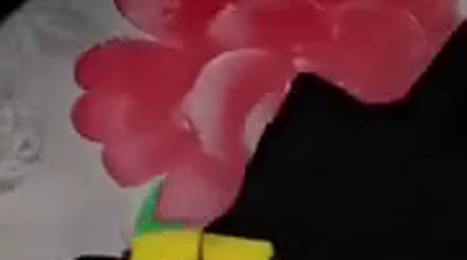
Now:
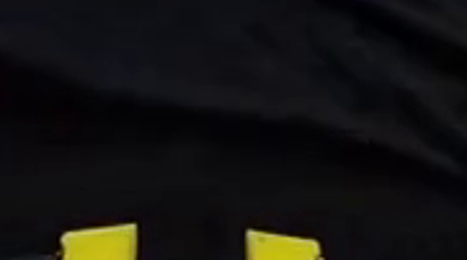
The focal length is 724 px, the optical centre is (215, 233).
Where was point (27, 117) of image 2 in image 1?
out of view
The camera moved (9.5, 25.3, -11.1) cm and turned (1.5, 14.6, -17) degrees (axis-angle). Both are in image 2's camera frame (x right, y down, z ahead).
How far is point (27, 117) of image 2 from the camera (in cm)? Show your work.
Match in image 1: out of view, so can't triangulate
Depth by eye ≈ 29.5 cm
